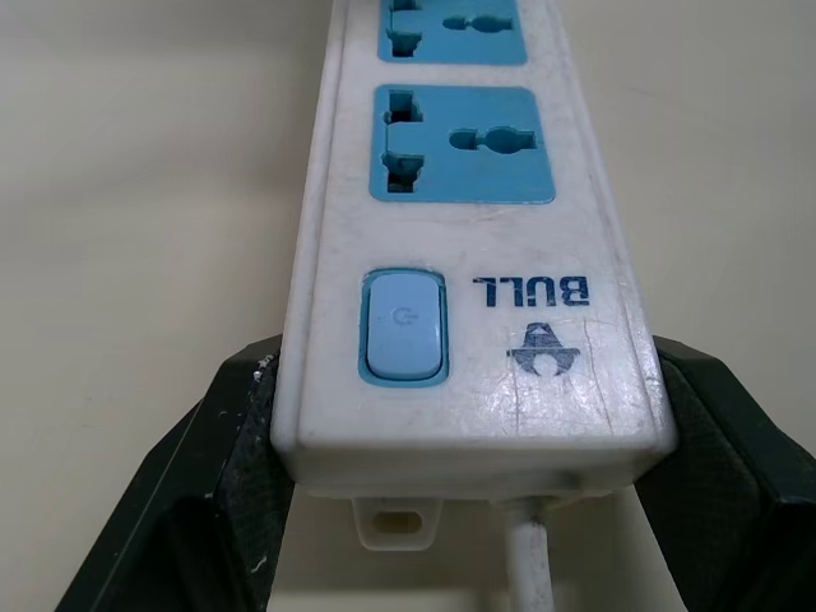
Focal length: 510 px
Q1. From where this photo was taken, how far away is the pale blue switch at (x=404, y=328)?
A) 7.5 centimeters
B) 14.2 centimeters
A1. A) 7.5 centimeters

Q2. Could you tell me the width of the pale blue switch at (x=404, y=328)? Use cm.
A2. 1.1 centimeters

